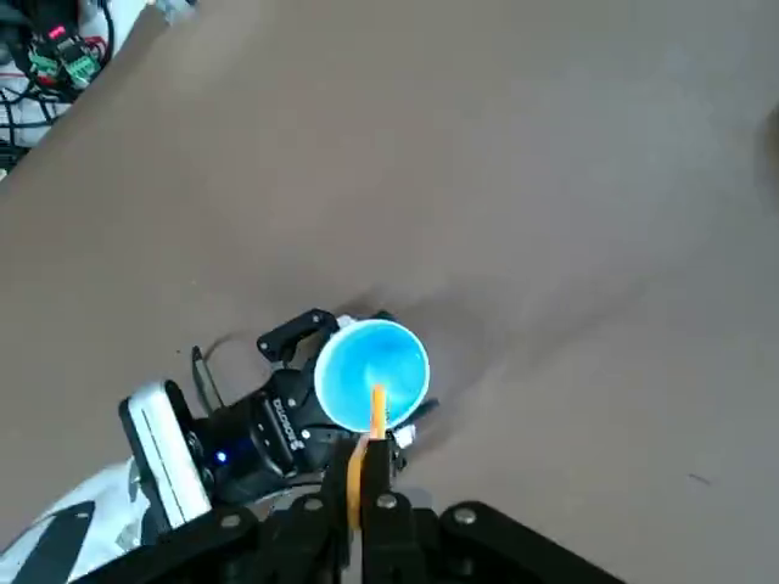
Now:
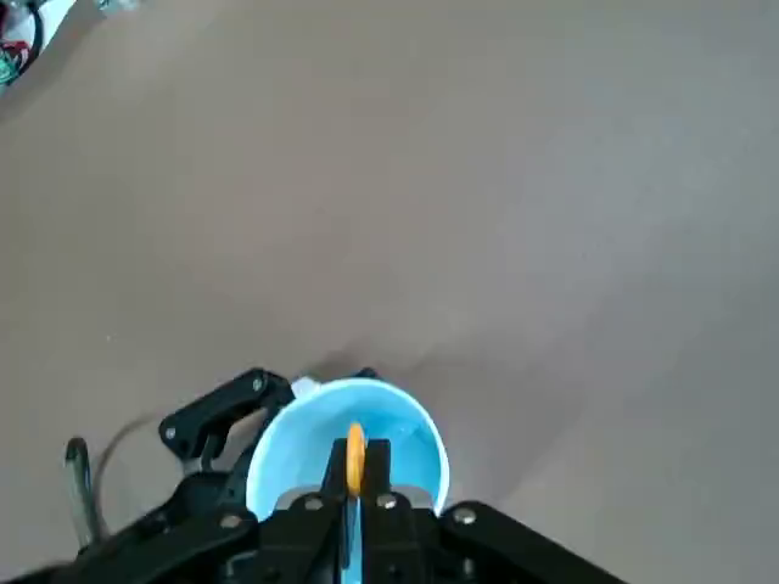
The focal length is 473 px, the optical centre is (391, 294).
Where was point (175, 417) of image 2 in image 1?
[266, 337]
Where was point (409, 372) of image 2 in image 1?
[413, 306]
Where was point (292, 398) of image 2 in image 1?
[338, 328]
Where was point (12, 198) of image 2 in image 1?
[115, 175]
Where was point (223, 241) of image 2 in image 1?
[280, 212]
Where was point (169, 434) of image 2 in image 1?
[263, 347]
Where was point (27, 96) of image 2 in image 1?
[113, 89]
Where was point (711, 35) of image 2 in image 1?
[633, 65]
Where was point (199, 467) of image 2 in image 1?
[281, 366]
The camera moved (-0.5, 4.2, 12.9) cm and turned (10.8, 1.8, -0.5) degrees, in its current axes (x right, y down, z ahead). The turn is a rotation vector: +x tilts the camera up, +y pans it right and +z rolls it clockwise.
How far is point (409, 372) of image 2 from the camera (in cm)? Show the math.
In image 1: (413, 306)
Lens distortion: small
With the camera's turn undone = (413, 306) rotated by (-10.8, -1.8, 0.5) degrees = (398, 397)
Shift in y = 397 − 372 = 25 px
Pixels from centre = 397 − 294 = 103 px
Depth = (focal length × move down − pixels from centre × move ahead) ÷ shift = (473 × 4.2 − 103 × 12.9) ÷ 25 = (1986.6 − 1328.7) ÷ 25 = 657.9 ÷ 25 = 26.3 cm
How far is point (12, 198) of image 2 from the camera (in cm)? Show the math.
In image 1: (115, 175)
Lens distortion: small
With the camera's turn undone = (115, 175) rotated by (-10.8, -1.8, 0.5) degrees = (104, 263)
Shift in x = 104 − 12 = 92 px
Pixels from centre = 104 − 391 = -287 px
Depth = (focal length × move right − pixels from centre × move ahead) ÷ shift = (473 × (-0.5) − (-287) × 12.9) ÷ 92 = (-236.5 − (-3702.3)) ÷ 92 = 3465.8 ÷ 92 = 37.7 cm
